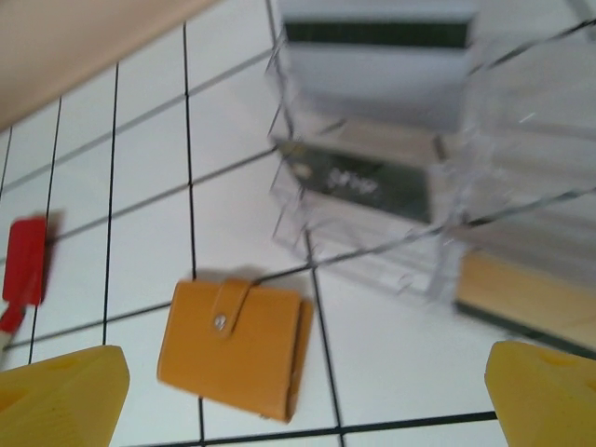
Question: What's the camera depth reading for the spot at pixel <203, 183> in meters?
Answer: 0.314 metres

Question: Can you tell if the spot at pixel <292, 431> is closer to the camera than the spot at pixel <17, 65>? Answer yes or no.
Answer: Yes

Question: If I'm looking through this camera, how far away is the spot at pixel <119, 117> in meters?
Answer: 0.394 metres

Question: please estimate depth for the spot at pixel <224, 267>
(in meters)
Answer: 0.280 metres

Question: Along the viewing direction, how far away is the spot at pixel <494, 236> in meters?
Answer: 0.205 metres

Question: In this picture, how far from the camera is the spot at pixel <526, 185> in meters?
Answer: 0.205 metres

